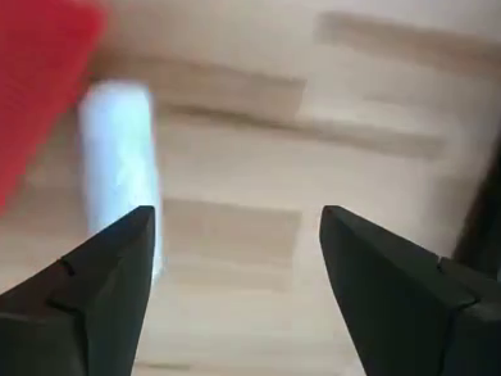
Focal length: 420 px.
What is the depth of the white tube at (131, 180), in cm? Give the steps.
Actual size ≈ 2.9 cm
Edge pixels: (84, 185), (158, 178)
Size in pixels = √((158 - 84)² + (185 - 178)²) = 74 px
Distance = focal length × actual size / size in pixels = 420 × 2.9 / 74 = 16.5 cm
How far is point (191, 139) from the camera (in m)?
0.184
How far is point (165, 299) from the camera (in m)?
0.213
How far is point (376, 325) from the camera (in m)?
0.080
